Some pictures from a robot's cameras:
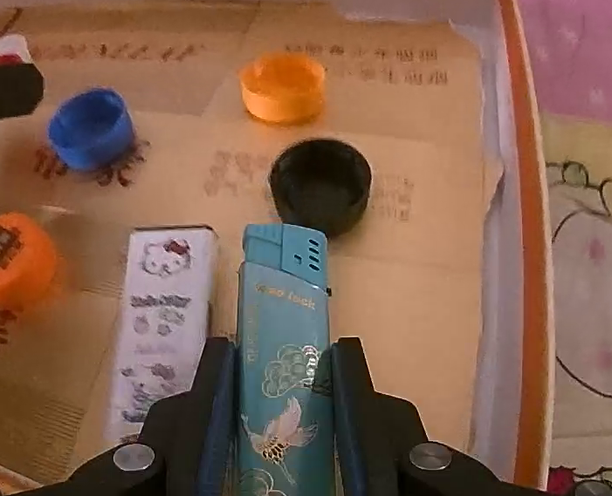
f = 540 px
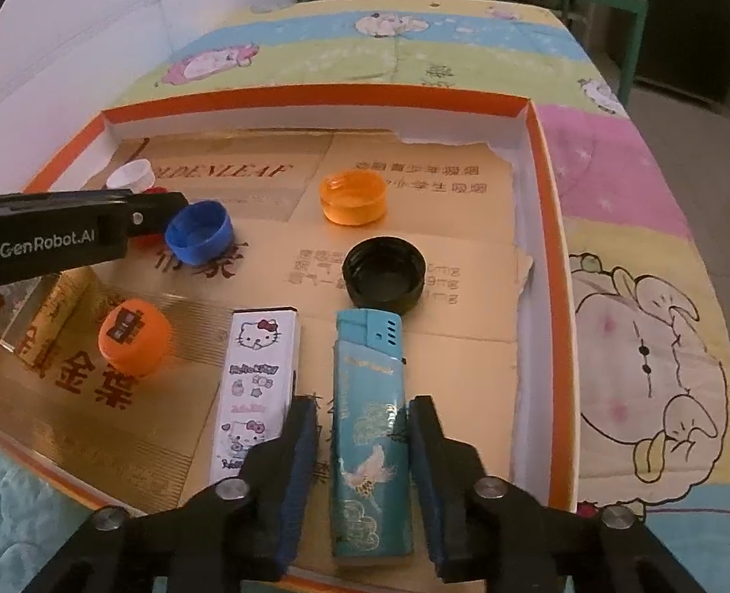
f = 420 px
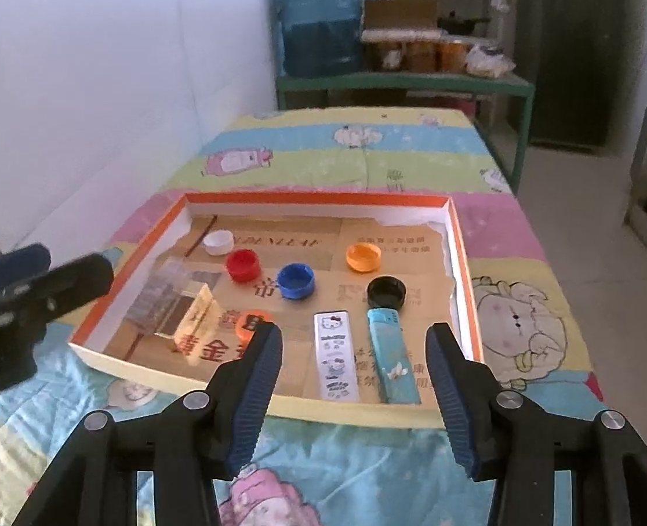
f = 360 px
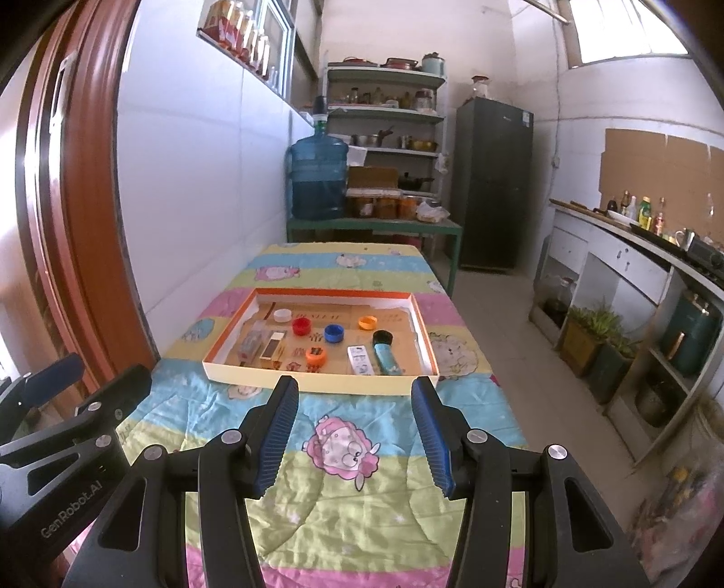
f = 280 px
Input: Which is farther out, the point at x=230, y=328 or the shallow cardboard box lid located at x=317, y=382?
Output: I'd go with the point at x=230, y=328.
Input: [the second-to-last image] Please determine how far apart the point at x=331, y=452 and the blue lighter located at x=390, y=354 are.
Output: The distance is about 77 mm.
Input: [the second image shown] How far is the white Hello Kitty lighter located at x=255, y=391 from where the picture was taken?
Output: Estimated at 127 mm.
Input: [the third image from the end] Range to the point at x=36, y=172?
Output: Around 293 mm.
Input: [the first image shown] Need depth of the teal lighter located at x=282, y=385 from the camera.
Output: Around 117 mm.
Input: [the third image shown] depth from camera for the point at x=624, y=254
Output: 996 mm or so.
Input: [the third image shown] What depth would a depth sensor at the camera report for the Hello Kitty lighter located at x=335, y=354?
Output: Close to 235 mm.
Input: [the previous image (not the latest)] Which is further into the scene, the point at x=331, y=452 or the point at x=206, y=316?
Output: Probably the point at x=206, y=316.
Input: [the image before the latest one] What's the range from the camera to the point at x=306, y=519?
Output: Estimated at 162 mm.
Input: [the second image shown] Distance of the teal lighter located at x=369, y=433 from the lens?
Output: Depth: 117 mm.
